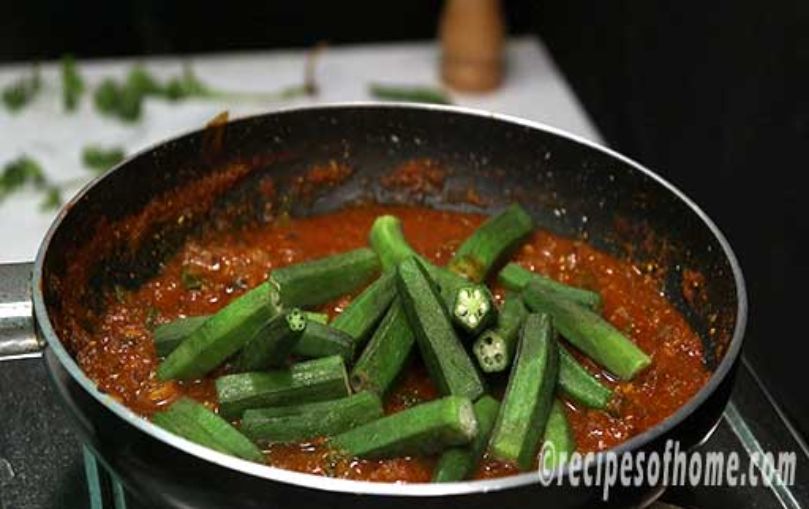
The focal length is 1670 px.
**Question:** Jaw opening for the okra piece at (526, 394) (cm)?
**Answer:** 1.7 cm

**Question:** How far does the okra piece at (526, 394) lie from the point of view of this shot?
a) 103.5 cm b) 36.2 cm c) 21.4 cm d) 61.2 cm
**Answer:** d)

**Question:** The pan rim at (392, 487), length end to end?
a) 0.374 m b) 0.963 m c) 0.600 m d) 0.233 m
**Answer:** d)

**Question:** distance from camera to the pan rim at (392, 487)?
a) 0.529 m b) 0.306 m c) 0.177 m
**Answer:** a)

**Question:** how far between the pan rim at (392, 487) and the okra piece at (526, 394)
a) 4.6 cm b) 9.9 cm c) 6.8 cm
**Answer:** b)

